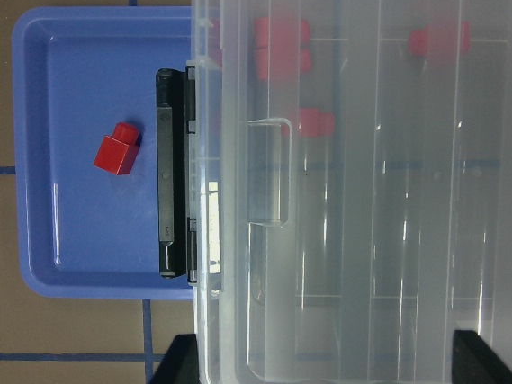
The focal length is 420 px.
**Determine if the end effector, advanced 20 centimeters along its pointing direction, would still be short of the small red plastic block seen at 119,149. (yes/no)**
Yes.

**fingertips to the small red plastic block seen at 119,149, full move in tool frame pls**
It's 20.6 centimeters left, 6.9 centimeters up and 31.5 centimeters forward in the gripper's frame.

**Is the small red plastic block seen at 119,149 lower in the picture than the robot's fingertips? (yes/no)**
No.

